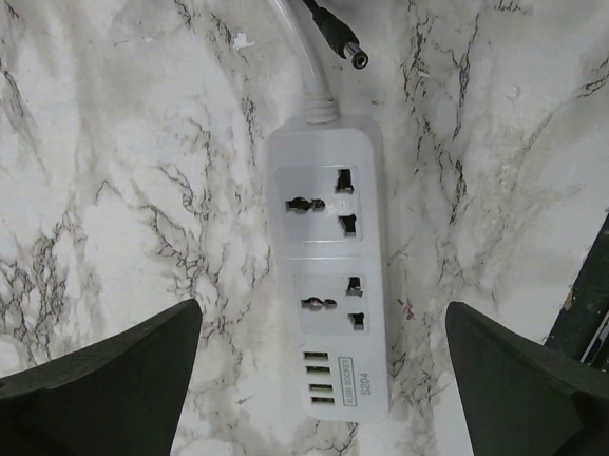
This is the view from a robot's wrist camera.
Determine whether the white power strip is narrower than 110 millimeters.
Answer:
Yep.
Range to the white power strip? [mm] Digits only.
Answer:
169
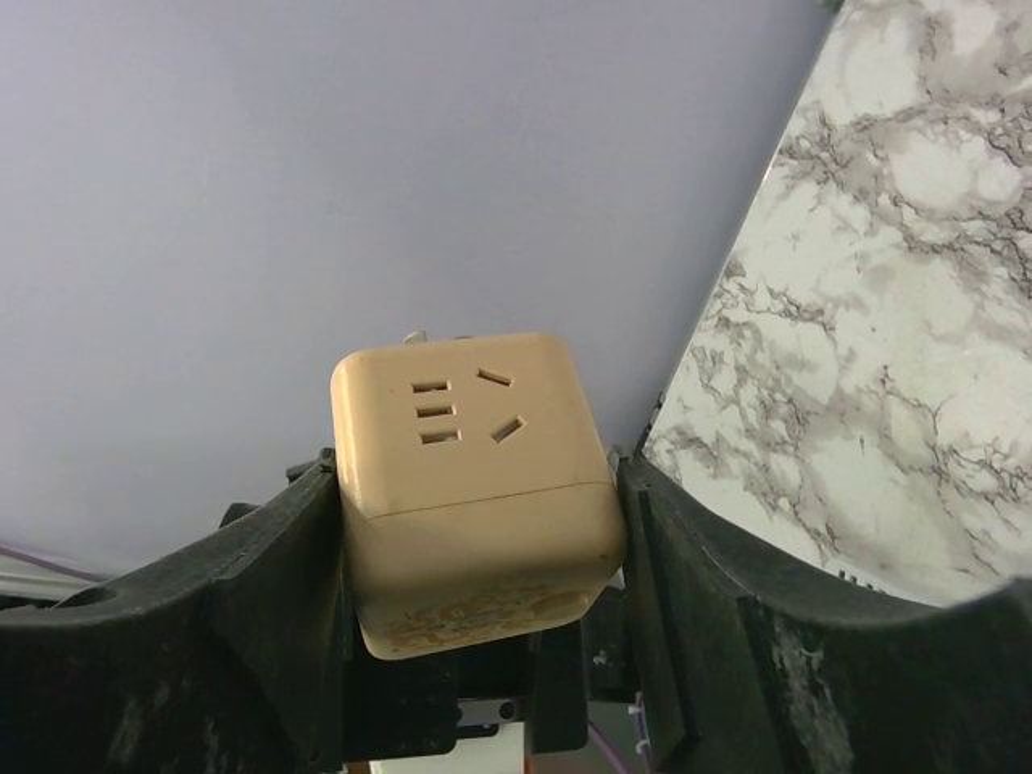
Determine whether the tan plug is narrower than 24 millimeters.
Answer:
Nope.
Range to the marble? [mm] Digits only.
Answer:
462
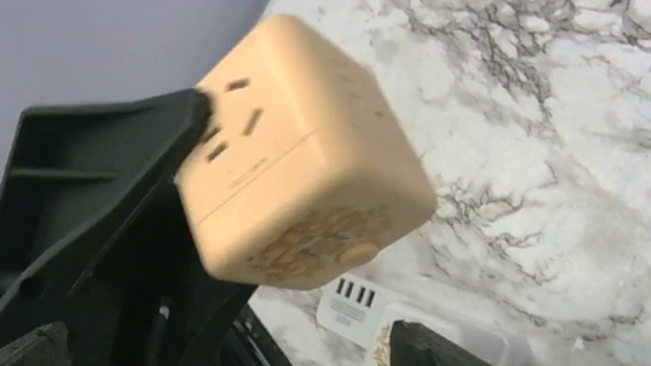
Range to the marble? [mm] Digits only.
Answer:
401
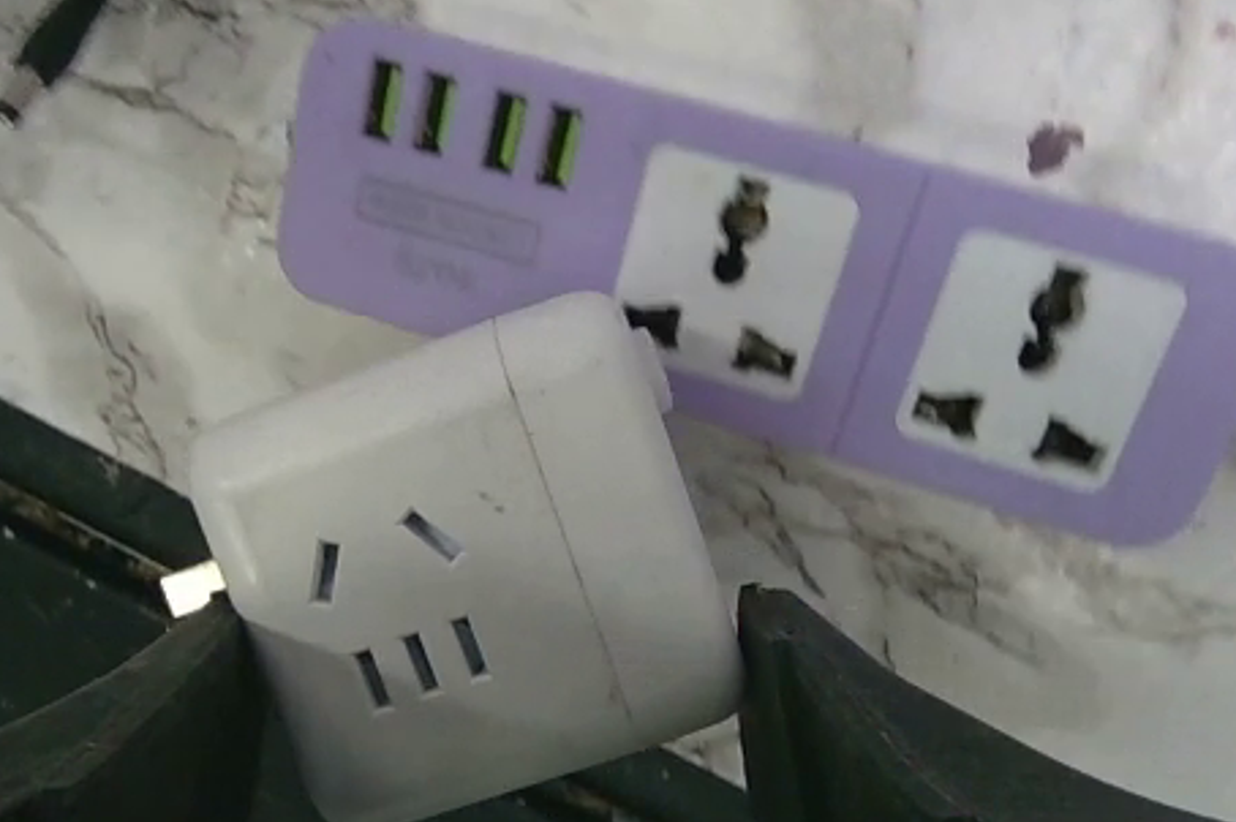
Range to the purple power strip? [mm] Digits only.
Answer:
181
